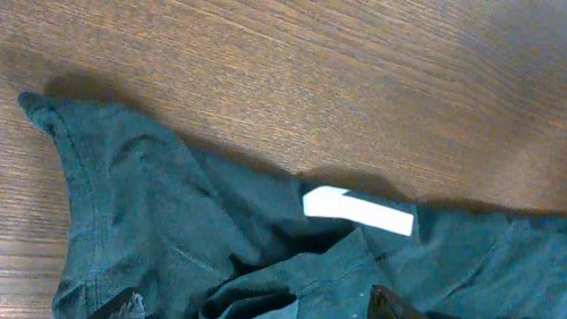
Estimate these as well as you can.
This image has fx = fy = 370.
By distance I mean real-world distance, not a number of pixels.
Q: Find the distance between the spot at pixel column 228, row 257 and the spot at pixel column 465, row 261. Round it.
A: 20 cm
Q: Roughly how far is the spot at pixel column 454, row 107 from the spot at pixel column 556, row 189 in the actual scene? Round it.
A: 15 cm
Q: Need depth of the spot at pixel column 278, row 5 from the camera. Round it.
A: 24 cm
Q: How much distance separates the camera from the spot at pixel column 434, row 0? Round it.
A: 29 cm
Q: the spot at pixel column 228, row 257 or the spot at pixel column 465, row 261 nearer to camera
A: the spot at pixel column 228, row 257
